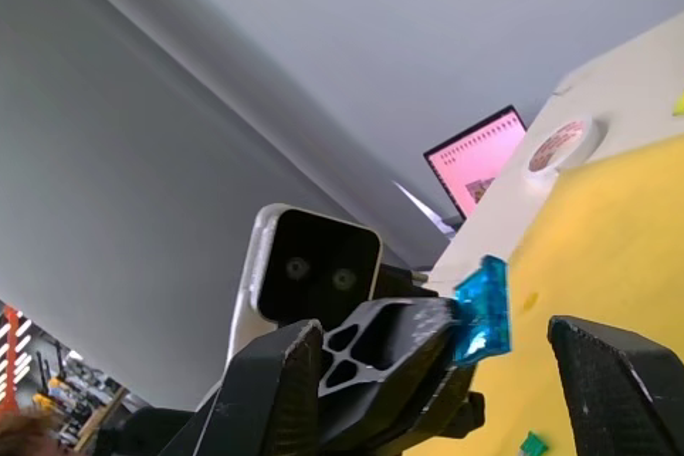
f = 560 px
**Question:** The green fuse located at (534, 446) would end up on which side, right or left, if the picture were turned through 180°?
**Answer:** left

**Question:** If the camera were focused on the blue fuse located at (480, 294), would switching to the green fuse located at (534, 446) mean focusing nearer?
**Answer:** no

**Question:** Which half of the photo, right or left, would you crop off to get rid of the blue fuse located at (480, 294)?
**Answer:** right

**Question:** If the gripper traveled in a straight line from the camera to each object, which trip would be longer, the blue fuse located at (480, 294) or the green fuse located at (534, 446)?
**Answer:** the green fuse

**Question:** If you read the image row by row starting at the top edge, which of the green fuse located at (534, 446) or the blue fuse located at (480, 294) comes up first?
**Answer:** the blue fuse

